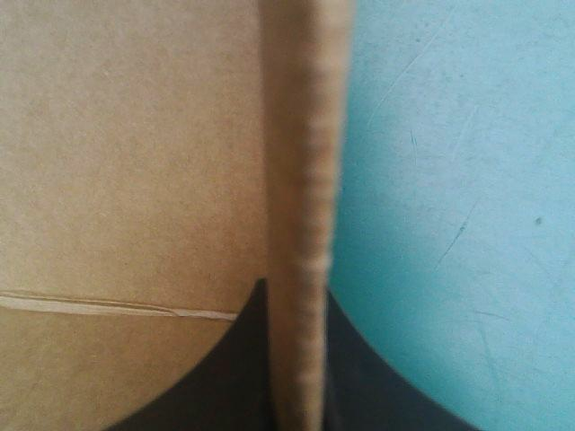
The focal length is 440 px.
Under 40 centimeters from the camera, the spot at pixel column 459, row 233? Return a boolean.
True
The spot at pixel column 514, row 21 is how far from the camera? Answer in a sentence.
Measured from the camera, the spot at pixel column 514, row 21 is 24 centimeters away.
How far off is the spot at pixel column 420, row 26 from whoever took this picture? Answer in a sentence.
Looking through the camera, the spot at pixel column 420, row 26 is about 25 centimeters away.
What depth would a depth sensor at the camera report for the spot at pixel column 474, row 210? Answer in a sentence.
The camera sees the spot at pixel column 474, row 210 at a depth of 24 centimeters.
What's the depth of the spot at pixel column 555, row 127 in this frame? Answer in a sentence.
The estimated depth of the spot at pixel column 555, row 127 from the camera is 23 centimeters.
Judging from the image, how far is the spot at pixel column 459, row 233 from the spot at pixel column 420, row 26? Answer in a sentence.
The spot at pixel column 459, row 233 and the spot at pixel column 420, row 26 sit about 12 centimeters from each other.
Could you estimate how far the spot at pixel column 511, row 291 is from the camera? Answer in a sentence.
The spot at pixel column 511, row 291 lies at roughly 23 centimeters from the camera.
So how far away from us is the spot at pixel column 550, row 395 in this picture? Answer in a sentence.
The spot at pixel column 550, row 395 lies at roughly 23 centimeters from the camera.
